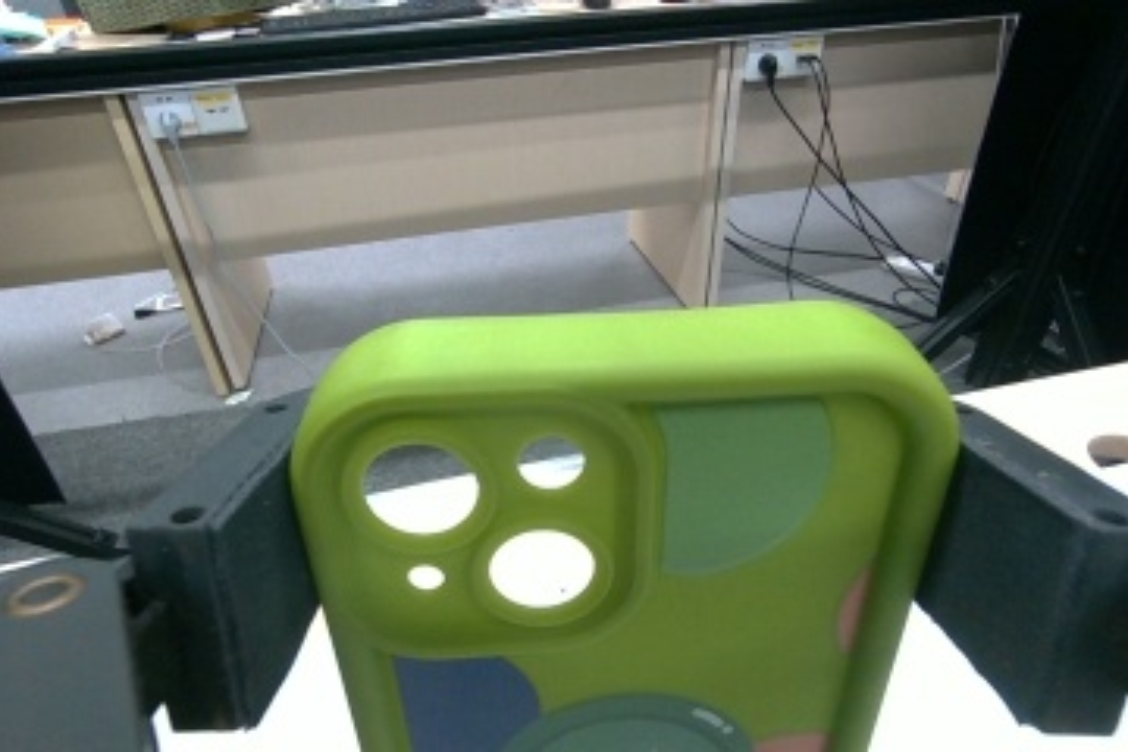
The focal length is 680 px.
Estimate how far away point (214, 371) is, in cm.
155.2
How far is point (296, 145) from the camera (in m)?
1.39
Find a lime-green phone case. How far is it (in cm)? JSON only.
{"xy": [650, 603], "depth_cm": 8.3}
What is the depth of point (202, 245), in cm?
142.1
